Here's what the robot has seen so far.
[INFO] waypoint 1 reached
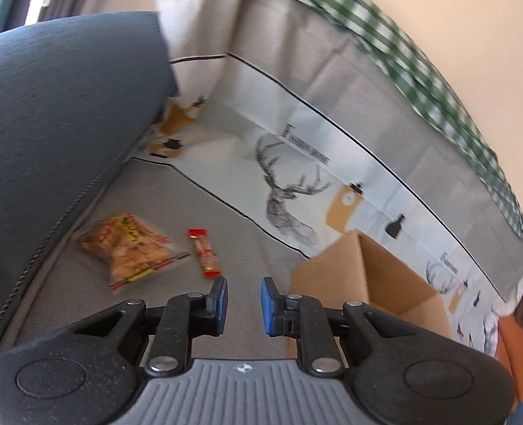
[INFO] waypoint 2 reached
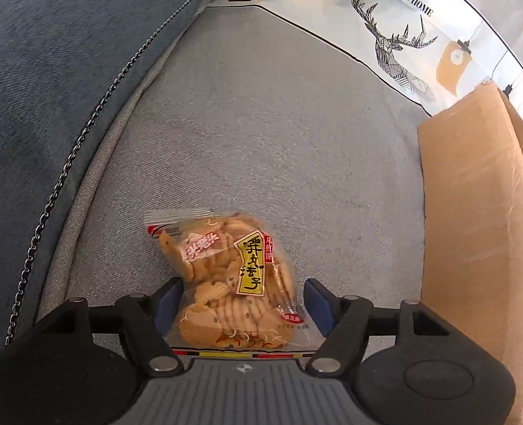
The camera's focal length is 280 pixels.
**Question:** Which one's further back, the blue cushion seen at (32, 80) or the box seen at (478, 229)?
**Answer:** box

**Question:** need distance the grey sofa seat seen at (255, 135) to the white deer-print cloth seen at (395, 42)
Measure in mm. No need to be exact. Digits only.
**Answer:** 376

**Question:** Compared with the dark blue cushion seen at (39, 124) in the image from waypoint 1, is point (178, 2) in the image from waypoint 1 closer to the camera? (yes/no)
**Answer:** no

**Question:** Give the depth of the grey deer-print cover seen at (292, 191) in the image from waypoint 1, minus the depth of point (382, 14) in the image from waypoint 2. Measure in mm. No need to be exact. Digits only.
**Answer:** 229

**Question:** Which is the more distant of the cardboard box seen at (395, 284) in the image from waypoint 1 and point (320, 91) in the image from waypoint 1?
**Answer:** point (320, 91) in the image from waypoint 1

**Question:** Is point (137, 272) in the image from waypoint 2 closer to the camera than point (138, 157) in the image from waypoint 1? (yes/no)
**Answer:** yes

